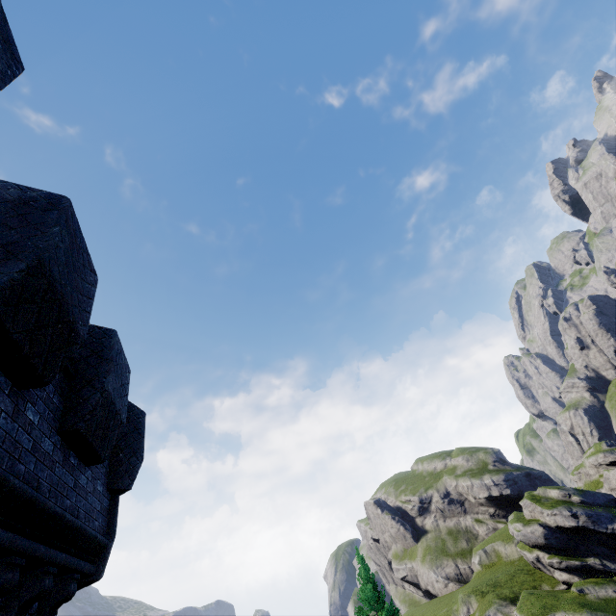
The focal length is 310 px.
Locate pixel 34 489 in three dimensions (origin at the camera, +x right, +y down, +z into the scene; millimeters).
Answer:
(-3131, 2074, 3521)

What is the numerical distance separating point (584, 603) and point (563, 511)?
29.7 ft

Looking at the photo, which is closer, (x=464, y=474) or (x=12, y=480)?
(x=12, y=480)

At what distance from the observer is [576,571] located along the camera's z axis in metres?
38.8

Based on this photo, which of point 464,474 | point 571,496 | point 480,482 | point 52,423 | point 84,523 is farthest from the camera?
point 464,474

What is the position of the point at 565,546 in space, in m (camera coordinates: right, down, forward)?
(33.57, 31.06, 40.16)

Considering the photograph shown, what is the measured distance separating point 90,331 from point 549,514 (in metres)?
57.7

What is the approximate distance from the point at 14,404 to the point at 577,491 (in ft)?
204

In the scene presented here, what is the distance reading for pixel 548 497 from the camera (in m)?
43.9

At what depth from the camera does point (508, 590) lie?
4300 cm

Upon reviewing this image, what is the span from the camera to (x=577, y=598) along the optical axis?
117ft

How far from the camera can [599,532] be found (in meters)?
38.3

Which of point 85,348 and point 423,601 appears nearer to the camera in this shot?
point 85,348

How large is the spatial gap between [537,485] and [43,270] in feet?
281

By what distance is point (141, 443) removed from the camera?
7.15 meters

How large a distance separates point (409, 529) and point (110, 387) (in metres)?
84.5

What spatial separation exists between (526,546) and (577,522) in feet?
29.6

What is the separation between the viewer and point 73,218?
12.4 ft

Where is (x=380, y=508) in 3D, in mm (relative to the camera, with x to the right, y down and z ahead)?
(17769, 49071, 75312)

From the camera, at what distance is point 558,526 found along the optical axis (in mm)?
40625

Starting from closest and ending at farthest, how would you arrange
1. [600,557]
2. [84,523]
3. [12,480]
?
[12,480], [84,523], [600,557]

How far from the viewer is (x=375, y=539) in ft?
256

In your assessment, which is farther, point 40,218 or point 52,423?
point 52,423
